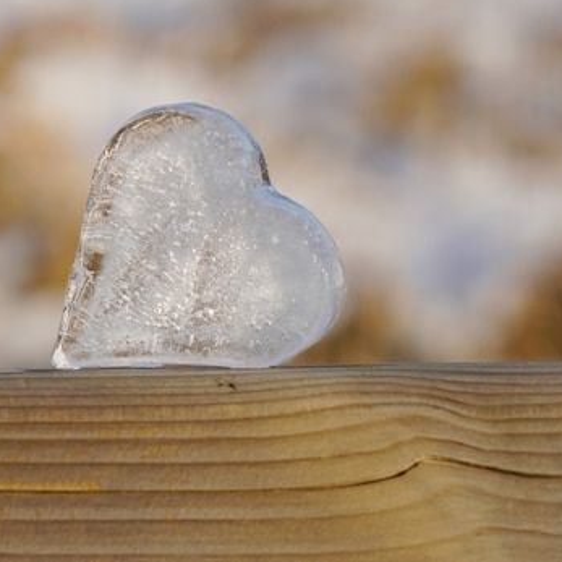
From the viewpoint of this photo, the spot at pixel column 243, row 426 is 302 mm away.
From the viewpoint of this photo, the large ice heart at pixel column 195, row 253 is 340 mm away.
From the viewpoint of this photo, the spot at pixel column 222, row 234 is 339 mm away.
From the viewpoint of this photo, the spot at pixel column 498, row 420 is 309 mm away.
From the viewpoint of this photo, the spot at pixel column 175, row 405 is 302 mm away.
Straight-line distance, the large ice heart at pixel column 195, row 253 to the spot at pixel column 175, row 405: 43 mm.
